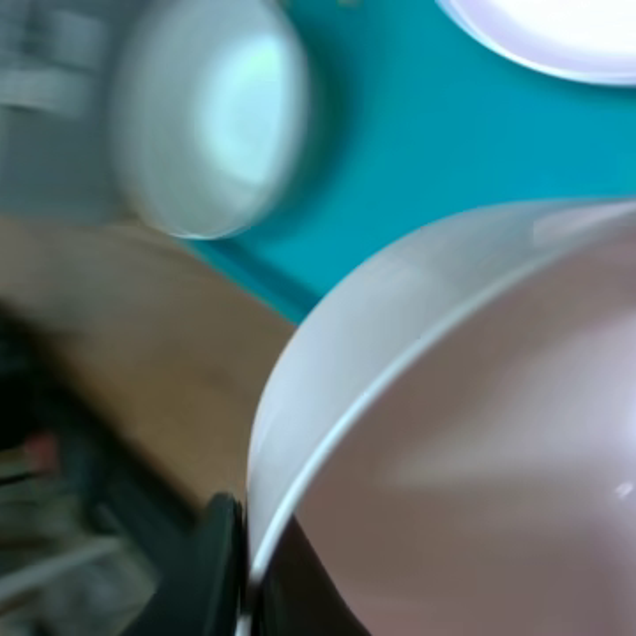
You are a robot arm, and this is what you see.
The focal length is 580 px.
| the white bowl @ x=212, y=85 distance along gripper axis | 27.4 cm |
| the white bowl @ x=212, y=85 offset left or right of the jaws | 2.0 cm to the left |
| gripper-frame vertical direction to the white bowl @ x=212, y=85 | up |
